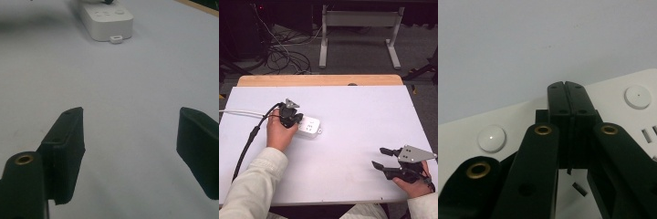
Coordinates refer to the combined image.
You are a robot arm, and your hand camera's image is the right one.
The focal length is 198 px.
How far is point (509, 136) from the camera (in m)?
0.10
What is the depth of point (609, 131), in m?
0.08
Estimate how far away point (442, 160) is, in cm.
9.9
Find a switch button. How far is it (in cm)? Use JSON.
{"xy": [492, 138], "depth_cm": 10.2}
